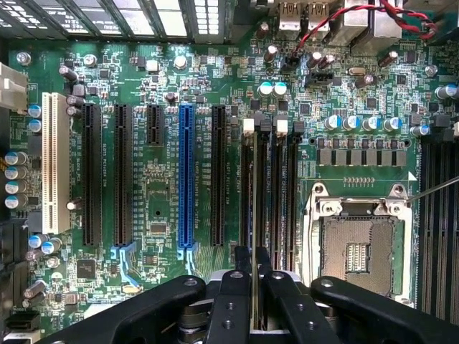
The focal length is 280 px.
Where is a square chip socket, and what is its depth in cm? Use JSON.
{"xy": [358, 246], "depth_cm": 19.2}
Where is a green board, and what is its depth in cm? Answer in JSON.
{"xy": [158, 179], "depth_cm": 18.7}
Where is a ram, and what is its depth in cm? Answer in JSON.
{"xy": [254, 194], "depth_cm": 18.0}
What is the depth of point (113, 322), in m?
0.078
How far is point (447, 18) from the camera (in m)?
0.175
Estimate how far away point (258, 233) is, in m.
0.187
